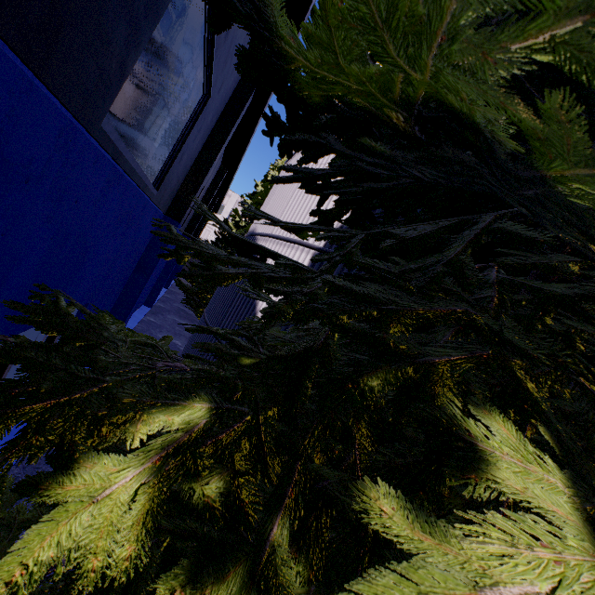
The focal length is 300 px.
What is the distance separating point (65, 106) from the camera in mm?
2404

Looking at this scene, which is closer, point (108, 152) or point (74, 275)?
point (108, 152)

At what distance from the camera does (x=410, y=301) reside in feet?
6.99

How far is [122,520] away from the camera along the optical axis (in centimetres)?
132

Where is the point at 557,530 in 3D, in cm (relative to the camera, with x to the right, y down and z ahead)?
(84, 75, 96)

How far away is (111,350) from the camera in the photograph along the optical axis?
2.12m

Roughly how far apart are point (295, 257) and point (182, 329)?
43.5 feet

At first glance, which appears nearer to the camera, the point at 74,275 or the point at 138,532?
the point at 138,532

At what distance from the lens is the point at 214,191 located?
61.6 feet

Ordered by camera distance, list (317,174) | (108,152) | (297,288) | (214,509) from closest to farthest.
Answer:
(214,509)
(297,288)
(317,174)
(108,152)

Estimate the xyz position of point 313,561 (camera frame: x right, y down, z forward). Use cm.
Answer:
(8, 136, 153)

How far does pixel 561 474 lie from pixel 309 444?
4.29 feet

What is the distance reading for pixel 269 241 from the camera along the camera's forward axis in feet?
26.6

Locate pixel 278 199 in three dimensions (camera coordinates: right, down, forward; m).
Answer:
(-0.58, -2.96, 8.98)

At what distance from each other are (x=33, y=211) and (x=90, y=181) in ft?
3.06

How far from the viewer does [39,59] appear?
193 centimetres

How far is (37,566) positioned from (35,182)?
2.76 meters

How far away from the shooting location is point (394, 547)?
5.03 feet

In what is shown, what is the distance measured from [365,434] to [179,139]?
280 inches

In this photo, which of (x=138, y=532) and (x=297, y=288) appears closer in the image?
(x=138, y=532)

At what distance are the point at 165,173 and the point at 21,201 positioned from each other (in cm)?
479

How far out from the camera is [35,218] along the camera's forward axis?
2828 millimetres

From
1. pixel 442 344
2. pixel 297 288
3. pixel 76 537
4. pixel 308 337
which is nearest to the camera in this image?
pixel 76 537
